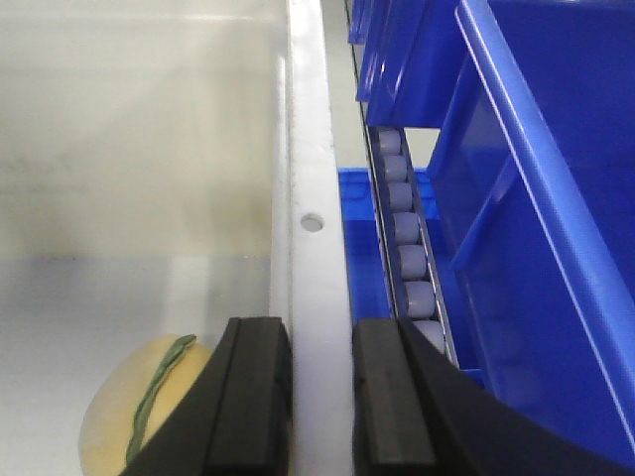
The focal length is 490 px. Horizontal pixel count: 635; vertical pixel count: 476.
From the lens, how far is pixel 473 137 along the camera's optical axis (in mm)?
363

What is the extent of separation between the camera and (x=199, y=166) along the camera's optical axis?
0.310 metres

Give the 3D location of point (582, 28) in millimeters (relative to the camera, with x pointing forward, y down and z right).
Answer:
(369, -143, 197)

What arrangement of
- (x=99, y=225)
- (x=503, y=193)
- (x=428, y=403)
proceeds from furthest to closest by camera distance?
(x=99, y=225) > (x=503, y=193) > (x=428, y=403)

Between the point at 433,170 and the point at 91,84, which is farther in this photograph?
the point at 433,170

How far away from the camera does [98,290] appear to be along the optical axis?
0.364m

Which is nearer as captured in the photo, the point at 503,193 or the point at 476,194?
the point at 503,193

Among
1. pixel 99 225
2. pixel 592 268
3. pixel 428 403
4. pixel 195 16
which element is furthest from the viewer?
pixel 99 225

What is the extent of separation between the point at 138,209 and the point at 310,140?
0.212 m

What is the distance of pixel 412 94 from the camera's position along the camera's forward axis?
0.464 m

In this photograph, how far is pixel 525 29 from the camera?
1.224 ft

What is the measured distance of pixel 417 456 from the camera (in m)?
0.072

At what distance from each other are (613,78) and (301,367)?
40.7cm

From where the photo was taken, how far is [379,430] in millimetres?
77

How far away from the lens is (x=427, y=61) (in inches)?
16.81

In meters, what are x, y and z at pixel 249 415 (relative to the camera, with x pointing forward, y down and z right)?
(0.079, 0.031, -0.011)

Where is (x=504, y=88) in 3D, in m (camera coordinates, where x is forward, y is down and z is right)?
(0.266, -0.071, 0.100)

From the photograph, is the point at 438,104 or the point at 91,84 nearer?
the point at 91,84

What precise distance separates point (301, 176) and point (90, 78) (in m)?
0.169

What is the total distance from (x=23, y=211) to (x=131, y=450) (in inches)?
7.20

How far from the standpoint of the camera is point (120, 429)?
0.264 meters

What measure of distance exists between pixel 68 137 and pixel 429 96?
30.9 centimetres

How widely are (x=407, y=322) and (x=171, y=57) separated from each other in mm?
208
